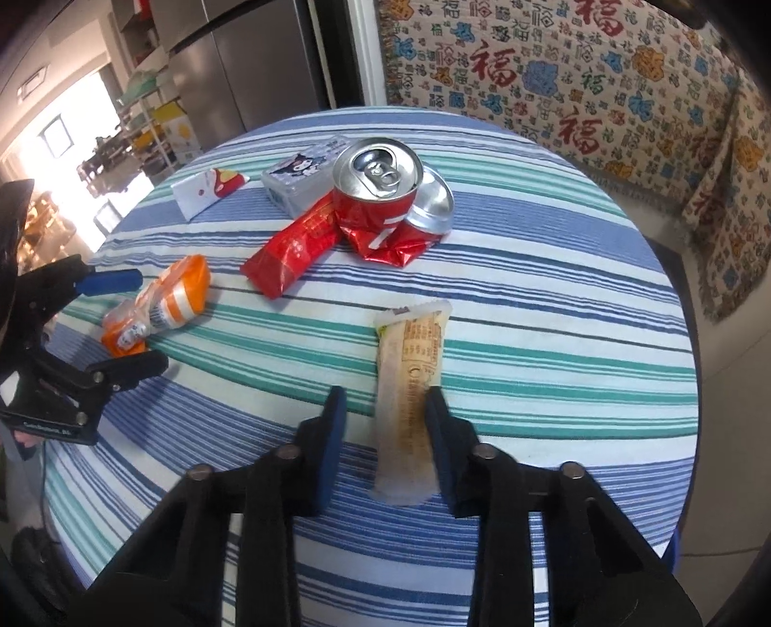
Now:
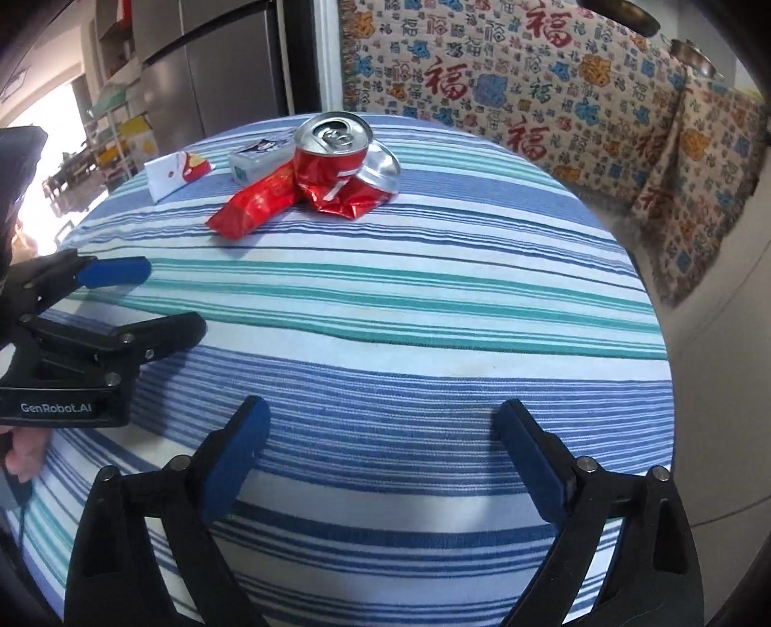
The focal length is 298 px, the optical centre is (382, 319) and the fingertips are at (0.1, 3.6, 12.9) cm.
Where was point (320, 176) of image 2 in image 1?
[364, 221]
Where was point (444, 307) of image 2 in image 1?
[491, 388]
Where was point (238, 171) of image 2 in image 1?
[274, 194]
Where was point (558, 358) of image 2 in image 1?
[590, 443]
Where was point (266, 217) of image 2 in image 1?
[306, 265]
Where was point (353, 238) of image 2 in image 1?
[401, 293]
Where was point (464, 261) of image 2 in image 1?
[516, 327]
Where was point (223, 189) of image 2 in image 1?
[259, 210]
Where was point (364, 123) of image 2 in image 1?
[410, 151]
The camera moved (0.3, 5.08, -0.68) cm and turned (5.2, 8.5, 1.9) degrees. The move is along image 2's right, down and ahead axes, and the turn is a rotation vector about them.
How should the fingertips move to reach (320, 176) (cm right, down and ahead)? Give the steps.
In image 1: (364, 221)
Lens distortion: too large to triangulate
Depth by eye ≈ 16.9 cm
Right of the camera ≈ -3.9 cm
Down from the camera ≈ -9.0 cm
From the fingertips = (right, down, depth) - fingertips = (-3.9, -9.0, 16.9) - (0.1, 3.6, 12.9) = (-4.0, -12.6, 4.0) cm
Would the fingertips close on that exact spot? no
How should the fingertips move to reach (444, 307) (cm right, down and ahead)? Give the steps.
In image 1: (491, 388)
Lens distortion: small
Without the rotation = (491, 388) rotated by (-5.2, -8.5, -1.9) degrees = (448, 411)
Disparity in y = 411 - 307 = 104 px
Pixels from centre = 411 - 319 = 92 px
Depth = (focal length · move down - pixels from centre · move ahead) / disparity = (298 · 5.08 - 92 · (-0.68)) / 104 = (1513.84 - (-62.56)) / 104 = 1576.4 / 104 = 15.2 cm
Right of the camera = (x - centre x) · depth / focal length = (444 - 382) · 15.2 / 298 = 3.2 cm
Down from the camera = (y - centre y) · depth / focal length = (307 - 319) · 15.2 / 298 = -0.6 cm
From the fingertips = (right, down, depth) - fingertips = (3.2, -0.6, 15.2) - (0.1, 3.6, 12.9) = (3.1, -4.2, 2.3) cm
Would the fingertips close on that exact spot? no
